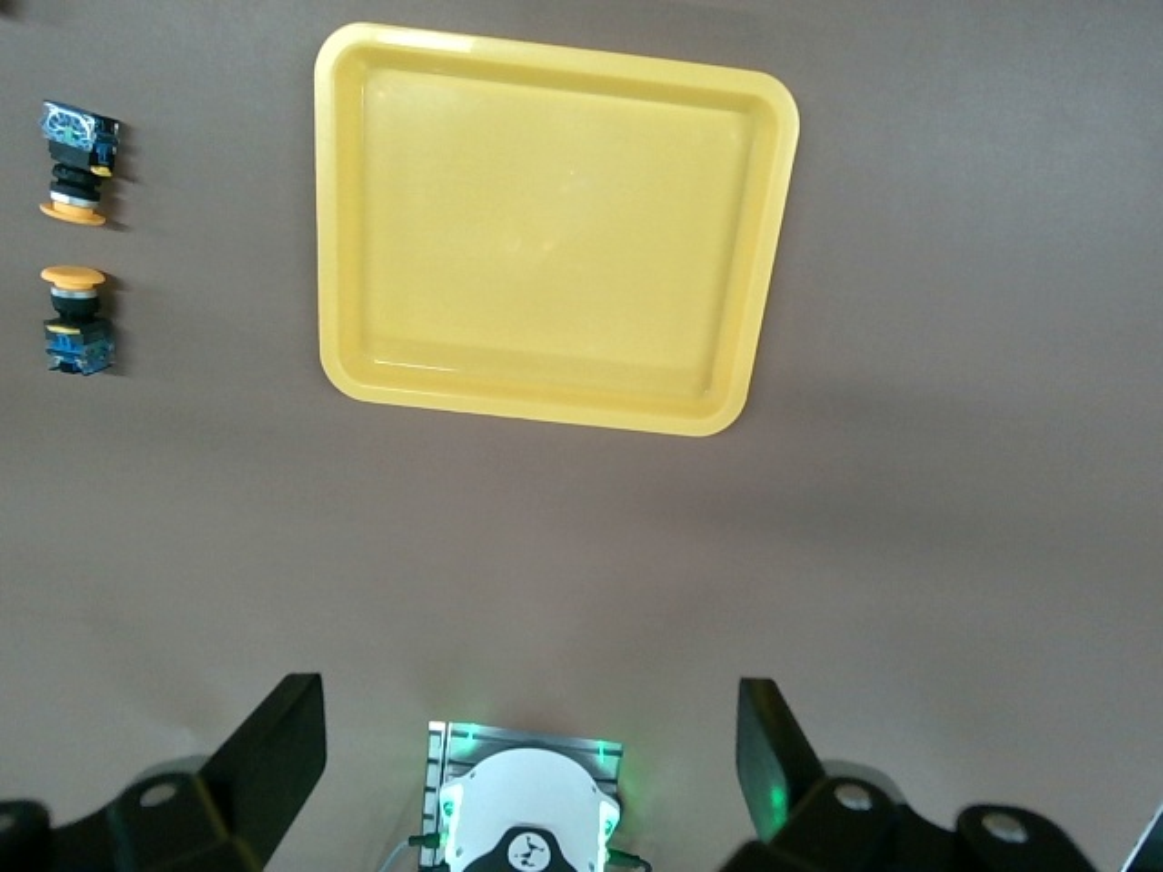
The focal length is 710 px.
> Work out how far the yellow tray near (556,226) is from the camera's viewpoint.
~53.3cm
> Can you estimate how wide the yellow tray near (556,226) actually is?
~33.5cm
